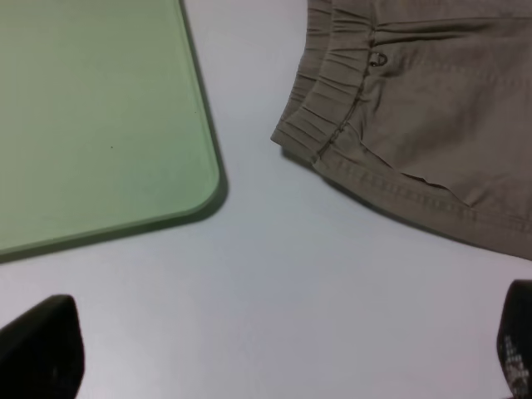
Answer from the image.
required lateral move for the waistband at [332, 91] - right
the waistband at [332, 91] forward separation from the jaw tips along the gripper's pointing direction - 336 mm
